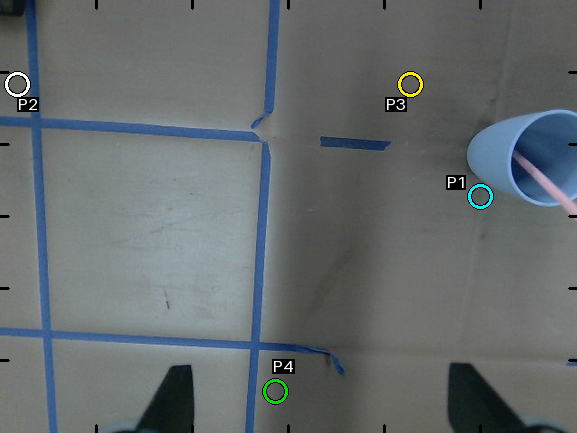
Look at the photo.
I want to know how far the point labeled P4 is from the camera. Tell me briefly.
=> Maybe 0.499 meters.
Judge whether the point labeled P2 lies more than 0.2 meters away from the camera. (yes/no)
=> yes
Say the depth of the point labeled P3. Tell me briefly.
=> Approximately 0.429 meters.
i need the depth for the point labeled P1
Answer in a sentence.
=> The camera is 0.454 meters from the point labeled P1.
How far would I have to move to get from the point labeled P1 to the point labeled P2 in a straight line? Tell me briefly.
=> ~0.498 meters
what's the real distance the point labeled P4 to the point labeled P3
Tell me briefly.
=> roughly 0.379 meters
